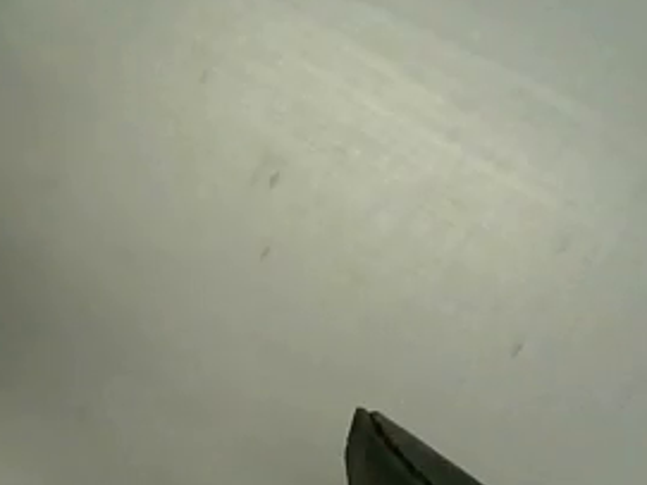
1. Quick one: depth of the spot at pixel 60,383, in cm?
30.4 cm.
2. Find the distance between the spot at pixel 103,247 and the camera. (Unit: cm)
30.7 cm.
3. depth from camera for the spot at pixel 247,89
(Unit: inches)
12.1 in.
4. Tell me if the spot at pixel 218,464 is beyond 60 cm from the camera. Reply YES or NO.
NO.
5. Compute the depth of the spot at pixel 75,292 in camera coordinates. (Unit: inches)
12.1 in.
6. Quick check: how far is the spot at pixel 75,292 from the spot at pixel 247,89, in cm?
8.7 cm.
